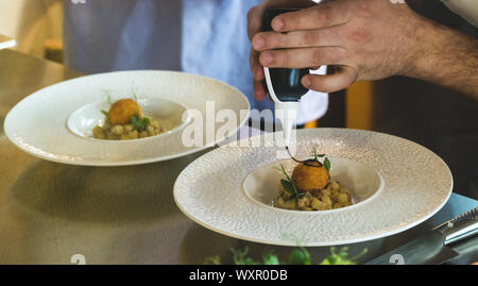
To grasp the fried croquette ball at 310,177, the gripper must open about 0.038 m.
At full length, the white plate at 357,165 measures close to 0.278 m.
